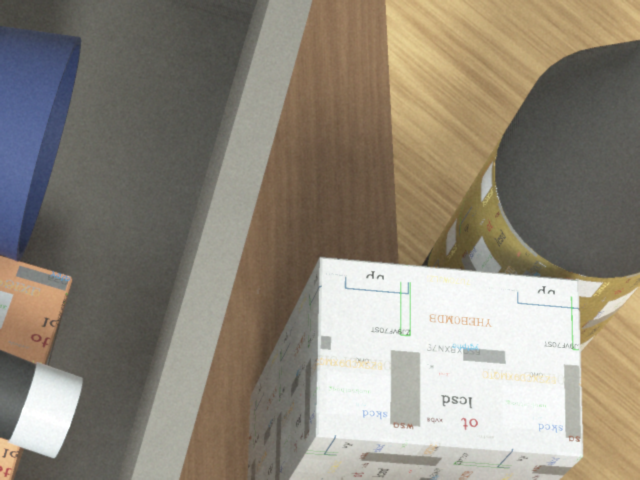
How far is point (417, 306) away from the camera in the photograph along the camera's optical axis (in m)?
0.768

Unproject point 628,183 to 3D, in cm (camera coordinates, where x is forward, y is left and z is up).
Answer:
(74.5, -10.5, 1.9)

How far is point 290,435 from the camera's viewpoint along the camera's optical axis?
2.621ft

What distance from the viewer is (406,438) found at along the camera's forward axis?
0.749m

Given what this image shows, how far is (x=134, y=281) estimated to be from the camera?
920 millimetres

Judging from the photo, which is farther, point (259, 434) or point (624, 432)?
point (624, 432)

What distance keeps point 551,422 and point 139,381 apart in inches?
8.30

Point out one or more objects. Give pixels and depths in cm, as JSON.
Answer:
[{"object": "box", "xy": [421, 378], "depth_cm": 75.8}]

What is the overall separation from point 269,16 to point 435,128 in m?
0.256

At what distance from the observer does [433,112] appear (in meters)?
0.980

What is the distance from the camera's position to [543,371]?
2.519 ft

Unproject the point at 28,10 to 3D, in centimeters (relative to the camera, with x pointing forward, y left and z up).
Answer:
(95.8, 12.7, 10.0)

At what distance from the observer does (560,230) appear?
0.773m

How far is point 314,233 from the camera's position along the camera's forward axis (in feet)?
3.107

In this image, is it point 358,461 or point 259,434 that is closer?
point 358,461

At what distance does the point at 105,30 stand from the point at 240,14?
60mm

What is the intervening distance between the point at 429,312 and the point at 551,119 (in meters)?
0.079

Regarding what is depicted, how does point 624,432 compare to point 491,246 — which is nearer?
point 491,246
